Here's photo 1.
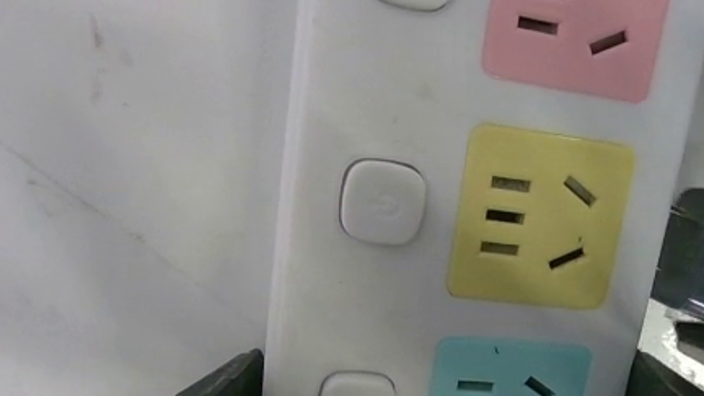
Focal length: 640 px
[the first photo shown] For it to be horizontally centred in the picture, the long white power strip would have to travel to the left.
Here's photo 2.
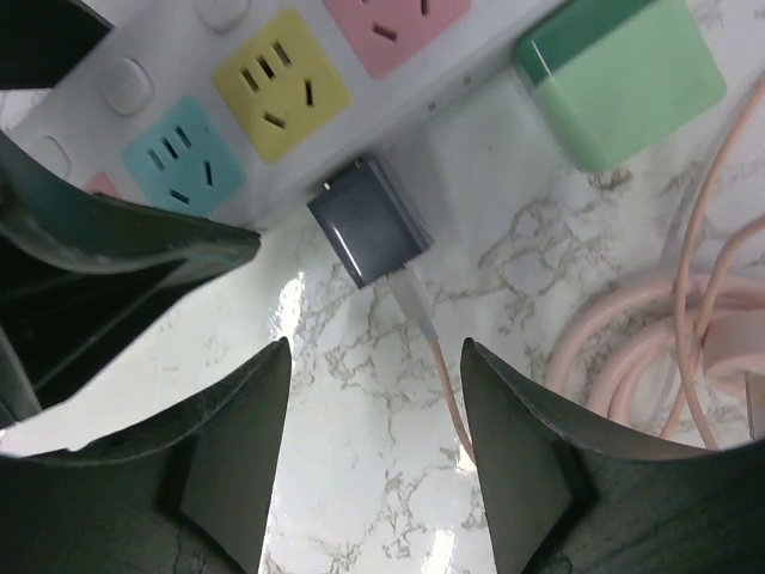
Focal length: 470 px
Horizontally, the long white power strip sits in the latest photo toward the left.
